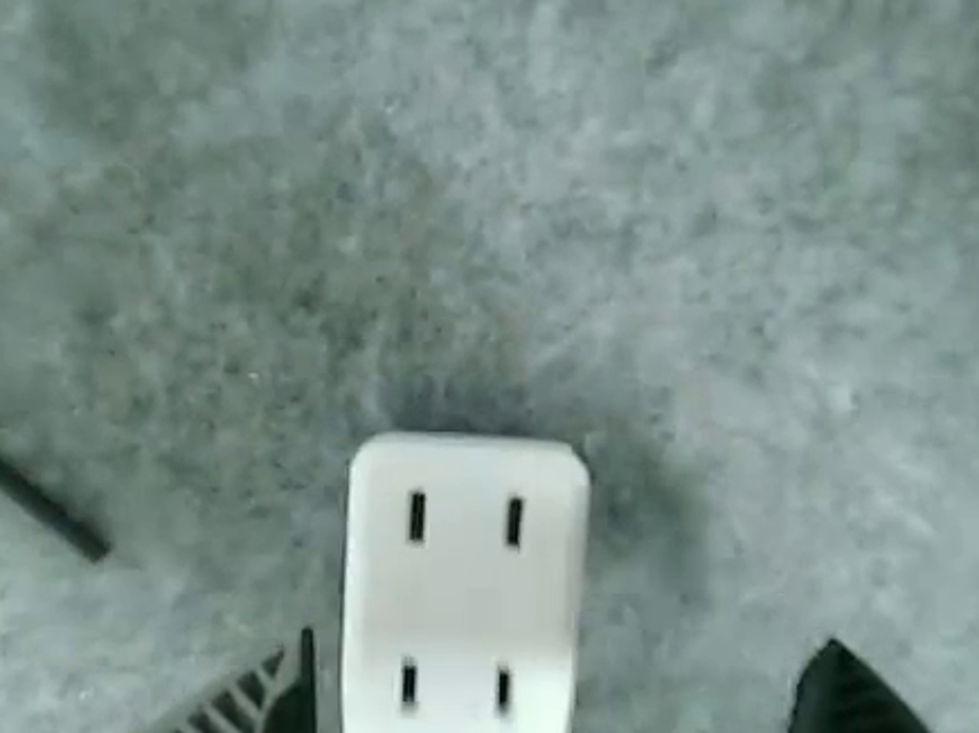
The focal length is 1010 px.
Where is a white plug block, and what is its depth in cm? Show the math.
Location: (464, 525)
Endpoints: (342, 638), (575, 652)
Size in pixels = √((575 − 342)² + (652 − 638)²) = 233 px
True size ≈ 3.0 cm
Depth = focal length × true size / size in pixels = 1010 × 3.0 / 233 = 13.0 cm
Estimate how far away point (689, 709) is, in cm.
15.1
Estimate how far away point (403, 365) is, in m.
0.14
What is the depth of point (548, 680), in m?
0.13
